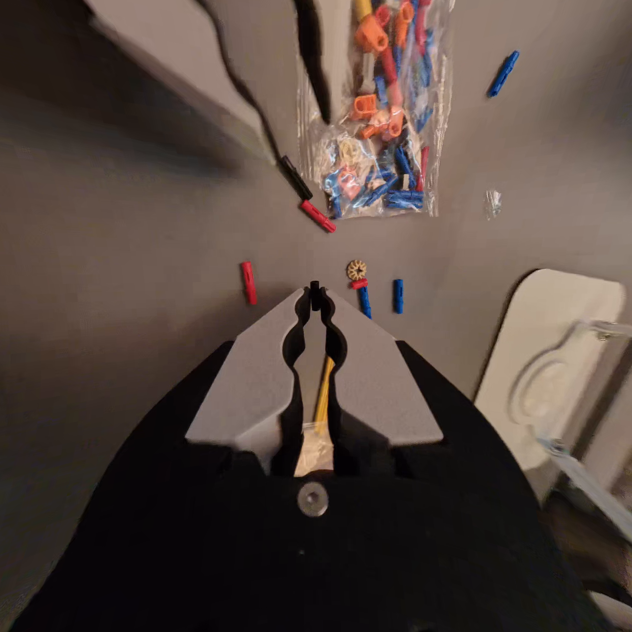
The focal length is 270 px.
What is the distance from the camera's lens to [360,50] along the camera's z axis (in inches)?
5.27

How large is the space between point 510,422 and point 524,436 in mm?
42

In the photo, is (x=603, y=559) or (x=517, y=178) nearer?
(x=517, y=178)

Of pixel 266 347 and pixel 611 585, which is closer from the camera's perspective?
pixel 266 347

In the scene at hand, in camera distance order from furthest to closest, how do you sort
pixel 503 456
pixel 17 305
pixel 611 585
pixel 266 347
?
pixel 611 585 → pixel 17 305 → pixel 266 347 → pixel 503 456

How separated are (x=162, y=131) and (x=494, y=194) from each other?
0.21m

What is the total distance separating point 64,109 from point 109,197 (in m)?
0.03

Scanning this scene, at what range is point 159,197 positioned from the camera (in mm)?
125

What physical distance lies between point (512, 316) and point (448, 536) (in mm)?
237

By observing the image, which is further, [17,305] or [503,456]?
[17,305]

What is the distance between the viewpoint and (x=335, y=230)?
6.22 inches

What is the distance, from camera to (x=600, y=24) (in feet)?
0.58

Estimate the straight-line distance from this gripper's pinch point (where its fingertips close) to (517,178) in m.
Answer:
0.17

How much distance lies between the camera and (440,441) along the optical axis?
64 mm

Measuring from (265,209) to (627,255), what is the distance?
1.170 feet

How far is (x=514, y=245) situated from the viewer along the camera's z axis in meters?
0.21

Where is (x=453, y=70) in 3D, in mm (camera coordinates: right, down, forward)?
(79, -141, 153)

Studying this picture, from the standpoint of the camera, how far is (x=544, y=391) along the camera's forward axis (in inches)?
10.41

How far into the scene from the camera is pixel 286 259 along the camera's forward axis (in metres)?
0.15

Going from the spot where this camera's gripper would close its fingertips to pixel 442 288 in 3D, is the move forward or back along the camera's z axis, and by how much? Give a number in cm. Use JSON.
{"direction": "forward", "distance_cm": 4.5}

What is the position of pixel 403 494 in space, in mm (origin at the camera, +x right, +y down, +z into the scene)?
(16, 34, 50)

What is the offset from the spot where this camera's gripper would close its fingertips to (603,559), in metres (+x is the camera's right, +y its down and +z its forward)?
(0.339, 0.302, 0.161)

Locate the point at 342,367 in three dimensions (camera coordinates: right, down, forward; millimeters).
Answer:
(8, 16, 84)

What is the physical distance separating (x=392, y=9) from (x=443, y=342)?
204mm

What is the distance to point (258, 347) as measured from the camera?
3.60 inches

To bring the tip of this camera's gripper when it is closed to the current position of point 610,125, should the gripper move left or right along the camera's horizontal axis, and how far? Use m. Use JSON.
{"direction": "right", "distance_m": 0.226}

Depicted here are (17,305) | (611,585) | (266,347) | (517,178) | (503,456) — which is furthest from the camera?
(611,585)
